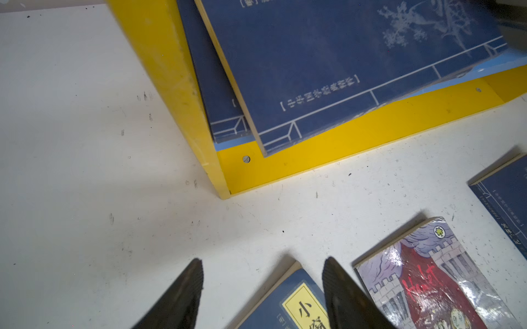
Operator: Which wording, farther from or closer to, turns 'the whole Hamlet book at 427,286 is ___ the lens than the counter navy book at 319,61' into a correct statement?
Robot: farther from
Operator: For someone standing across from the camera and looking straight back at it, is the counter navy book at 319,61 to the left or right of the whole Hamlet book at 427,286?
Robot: right
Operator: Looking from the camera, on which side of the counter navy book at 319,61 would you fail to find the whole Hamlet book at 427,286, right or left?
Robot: left
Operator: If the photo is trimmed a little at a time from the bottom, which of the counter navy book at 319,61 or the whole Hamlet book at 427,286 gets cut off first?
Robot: the whole Hamlet book
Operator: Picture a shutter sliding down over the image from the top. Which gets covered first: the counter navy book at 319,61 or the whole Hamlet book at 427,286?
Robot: the counter navy book
